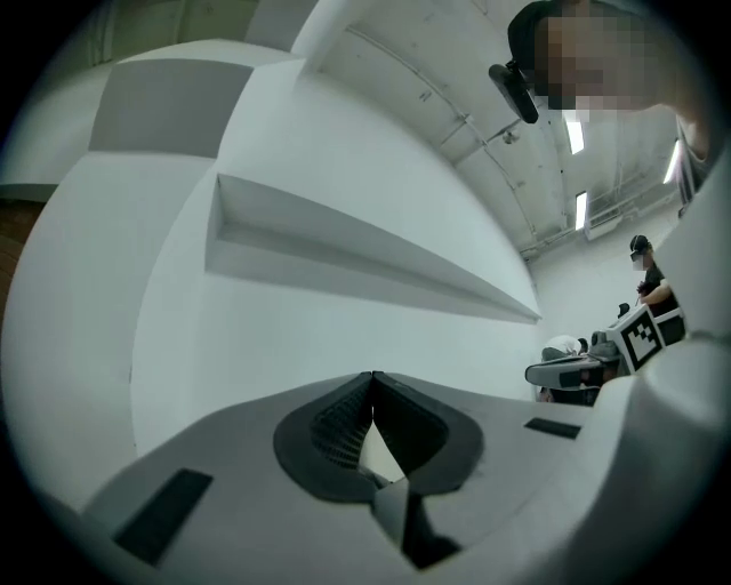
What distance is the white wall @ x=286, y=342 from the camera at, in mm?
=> 365 millimeters
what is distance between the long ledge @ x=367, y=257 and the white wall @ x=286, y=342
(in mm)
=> 360 millimeters
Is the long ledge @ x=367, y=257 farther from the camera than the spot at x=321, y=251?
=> yes
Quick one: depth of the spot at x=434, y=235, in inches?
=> 23.7 inches
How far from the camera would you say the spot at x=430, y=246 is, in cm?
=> 54.9 centimeters
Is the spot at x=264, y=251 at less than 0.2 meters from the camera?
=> no
